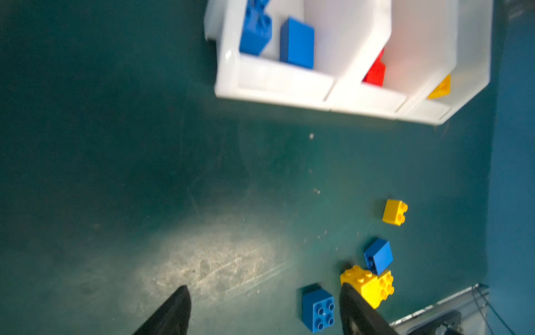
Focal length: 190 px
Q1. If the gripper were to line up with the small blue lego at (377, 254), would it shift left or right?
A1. right

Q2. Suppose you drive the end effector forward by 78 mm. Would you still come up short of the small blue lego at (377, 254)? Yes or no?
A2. yes

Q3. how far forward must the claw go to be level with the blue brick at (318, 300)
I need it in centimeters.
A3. 7.0 cm

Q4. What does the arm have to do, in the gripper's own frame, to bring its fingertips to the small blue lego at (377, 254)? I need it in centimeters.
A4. right by 16.0 cm / down by 11.5 cm / forward by 12.6 cm

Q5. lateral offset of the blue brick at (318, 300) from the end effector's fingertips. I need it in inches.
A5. right by 2.5 in

